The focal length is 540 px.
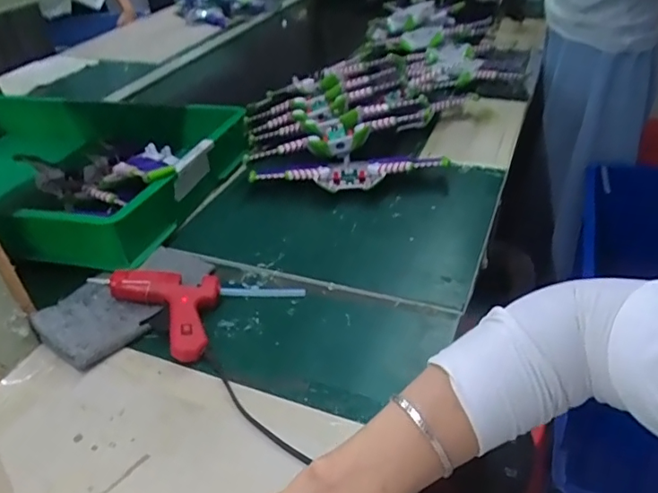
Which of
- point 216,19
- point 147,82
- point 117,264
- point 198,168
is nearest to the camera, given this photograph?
point 117,264

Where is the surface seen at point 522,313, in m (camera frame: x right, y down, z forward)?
(0.130, 0.045, 0.361)

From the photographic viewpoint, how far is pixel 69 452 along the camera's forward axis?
1.533 ft

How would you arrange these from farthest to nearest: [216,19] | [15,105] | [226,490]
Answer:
[216,19] > [15,105] > [226,490]

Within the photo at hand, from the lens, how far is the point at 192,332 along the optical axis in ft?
1.794

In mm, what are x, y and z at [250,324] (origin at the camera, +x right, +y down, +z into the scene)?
(-85, 84, 585)

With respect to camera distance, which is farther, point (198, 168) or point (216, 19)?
point (216, 19)

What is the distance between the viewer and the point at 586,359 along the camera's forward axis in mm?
335

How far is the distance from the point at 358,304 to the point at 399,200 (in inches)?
8.11

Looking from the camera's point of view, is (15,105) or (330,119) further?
(15,105)

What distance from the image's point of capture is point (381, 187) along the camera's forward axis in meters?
0.774

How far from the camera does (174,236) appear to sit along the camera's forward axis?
68.9 centimetres

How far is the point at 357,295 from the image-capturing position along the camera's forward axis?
0.605 m

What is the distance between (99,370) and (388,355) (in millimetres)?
291

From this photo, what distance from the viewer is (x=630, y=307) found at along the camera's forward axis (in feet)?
1.016

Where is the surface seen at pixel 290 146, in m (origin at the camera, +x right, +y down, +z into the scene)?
(-0.058, -0.152, 0.817)

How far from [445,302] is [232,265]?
0.865 ft

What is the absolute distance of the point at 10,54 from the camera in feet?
4.612

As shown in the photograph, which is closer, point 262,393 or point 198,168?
point 262,393

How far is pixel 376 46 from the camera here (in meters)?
1.348

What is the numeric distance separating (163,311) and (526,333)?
388mm

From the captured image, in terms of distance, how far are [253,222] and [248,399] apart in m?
0.283

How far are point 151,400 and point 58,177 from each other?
0.436m
